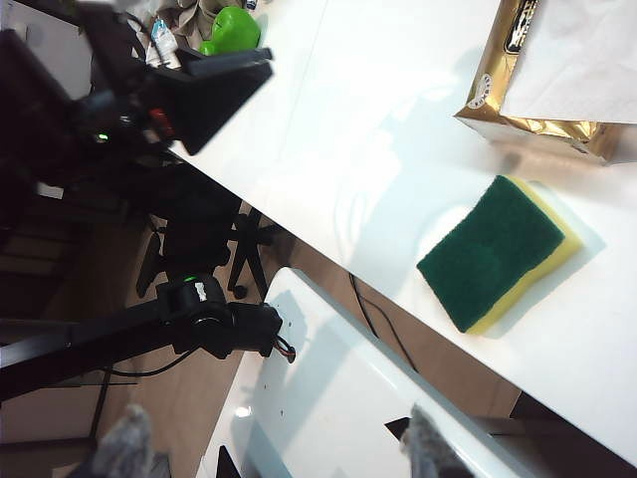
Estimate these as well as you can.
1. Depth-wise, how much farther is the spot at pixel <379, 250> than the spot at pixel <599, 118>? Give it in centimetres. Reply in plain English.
The spot at pixel <379, 250> sits 19.9cm further back.
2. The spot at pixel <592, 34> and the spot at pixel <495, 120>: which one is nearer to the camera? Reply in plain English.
It looks like the spot at pixel <592, 34> is nearer.
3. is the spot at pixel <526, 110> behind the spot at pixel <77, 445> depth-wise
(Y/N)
N
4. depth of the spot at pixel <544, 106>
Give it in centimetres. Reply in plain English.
The camera is 28.3cm from the spot at pixel <544, 106>.
